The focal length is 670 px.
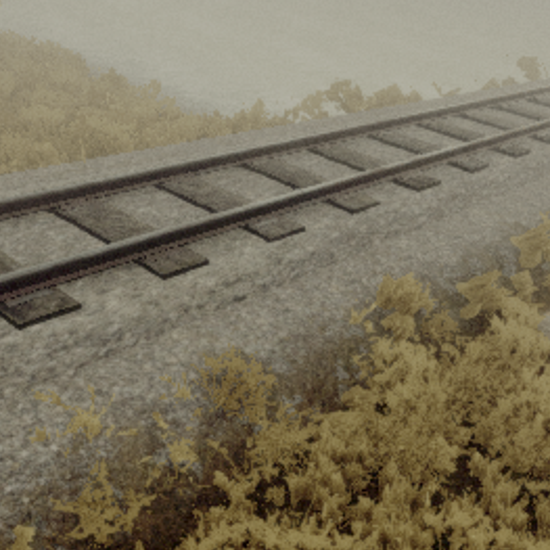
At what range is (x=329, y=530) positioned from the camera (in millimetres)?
4300

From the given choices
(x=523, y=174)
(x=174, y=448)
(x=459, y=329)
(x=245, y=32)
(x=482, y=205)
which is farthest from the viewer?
(x=245, y=32)

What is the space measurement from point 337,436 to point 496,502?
133 centimetres

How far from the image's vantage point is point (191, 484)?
4794 millimetres

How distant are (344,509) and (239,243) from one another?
337cm

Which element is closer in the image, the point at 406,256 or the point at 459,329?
the point at 459,329

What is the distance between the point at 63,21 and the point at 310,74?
27.2ft

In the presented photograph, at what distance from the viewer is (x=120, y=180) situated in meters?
8.23

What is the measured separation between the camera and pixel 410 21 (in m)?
34.6

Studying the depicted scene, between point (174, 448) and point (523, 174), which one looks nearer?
point (174, 448)

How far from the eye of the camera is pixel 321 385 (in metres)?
5.79

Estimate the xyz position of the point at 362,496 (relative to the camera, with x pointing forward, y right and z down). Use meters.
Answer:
(5.02, 0.70, 1.74)

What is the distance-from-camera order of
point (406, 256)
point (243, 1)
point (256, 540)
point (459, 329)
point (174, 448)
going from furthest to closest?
point (243, 1), point (406, 256), point (459, 329), point (174, 448), point (256, 540)

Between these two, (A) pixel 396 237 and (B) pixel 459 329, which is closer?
(B) pixel 459 329

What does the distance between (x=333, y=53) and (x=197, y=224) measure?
60.5 feet

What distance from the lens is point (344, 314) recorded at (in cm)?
652

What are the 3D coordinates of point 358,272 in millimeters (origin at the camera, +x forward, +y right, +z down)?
(7252, 932, 0)

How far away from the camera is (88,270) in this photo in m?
6.43

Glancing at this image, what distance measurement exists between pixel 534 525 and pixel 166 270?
13.1 feet

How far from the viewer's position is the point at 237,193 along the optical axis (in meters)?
8.67

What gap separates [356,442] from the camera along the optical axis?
5.00 metres

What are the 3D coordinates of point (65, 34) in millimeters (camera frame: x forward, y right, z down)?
(21036, -5836, -6728)
